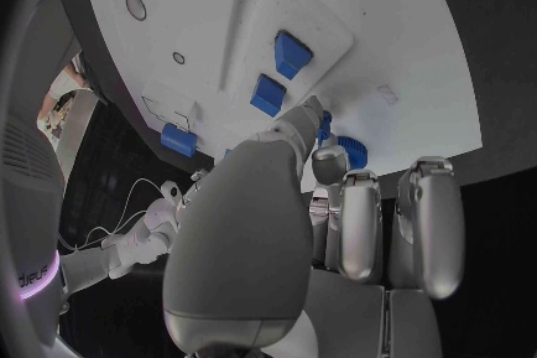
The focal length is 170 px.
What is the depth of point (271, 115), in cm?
12.4
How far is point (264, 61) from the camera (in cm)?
10.3
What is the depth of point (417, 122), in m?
0.12
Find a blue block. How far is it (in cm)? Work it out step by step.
Pixel: (267, 96)
Edges: (254, 90), (283, 101)
Size in the image = sqrt((283 - 254)^2 + (101 - 90)^2) = 31 px
Physical size: about 2.2 cm
Depth = focal length * physical size / size in the image = 170 * 2.2 / 31 = 12.1 cm
